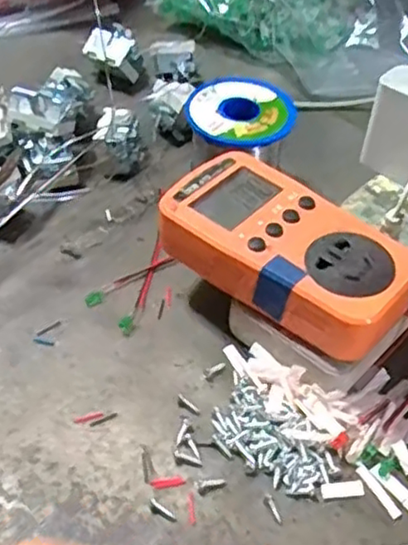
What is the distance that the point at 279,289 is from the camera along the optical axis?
12.25 inches

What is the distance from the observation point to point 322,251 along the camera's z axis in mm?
319

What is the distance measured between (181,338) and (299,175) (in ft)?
0.546

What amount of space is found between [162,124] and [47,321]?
0.176m

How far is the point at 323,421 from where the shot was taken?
0.317 m

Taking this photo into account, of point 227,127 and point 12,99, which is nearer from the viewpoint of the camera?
point 227,127

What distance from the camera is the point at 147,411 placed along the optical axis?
0.330 m

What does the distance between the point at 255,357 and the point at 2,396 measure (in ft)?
0.431

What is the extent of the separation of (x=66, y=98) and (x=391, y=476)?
0.307 m

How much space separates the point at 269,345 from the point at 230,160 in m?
0.104

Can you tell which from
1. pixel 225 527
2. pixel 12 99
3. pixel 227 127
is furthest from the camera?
pixel 12 99

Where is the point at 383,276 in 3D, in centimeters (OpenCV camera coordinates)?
(8.4, 0.2, 30.8)

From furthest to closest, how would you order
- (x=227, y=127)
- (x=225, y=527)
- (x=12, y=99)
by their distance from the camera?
1. (x=12, y=99)
2. (x=227, y=127)
3. (x=225, y=527)

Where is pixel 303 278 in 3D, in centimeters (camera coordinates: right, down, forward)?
(4.6, 0.3, 30.4)

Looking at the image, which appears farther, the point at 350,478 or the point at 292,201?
the point at 292,201

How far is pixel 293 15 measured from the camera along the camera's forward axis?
0.549 metres

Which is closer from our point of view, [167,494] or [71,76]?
[167,494]

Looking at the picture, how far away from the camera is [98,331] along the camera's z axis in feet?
1.192

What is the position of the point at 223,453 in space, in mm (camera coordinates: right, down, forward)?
(9, 87, 313)

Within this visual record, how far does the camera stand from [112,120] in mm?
444

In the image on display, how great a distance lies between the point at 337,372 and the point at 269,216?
84 millimetres

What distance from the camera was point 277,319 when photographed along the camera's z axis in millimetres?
322

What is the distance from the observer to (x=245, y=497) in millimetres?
300
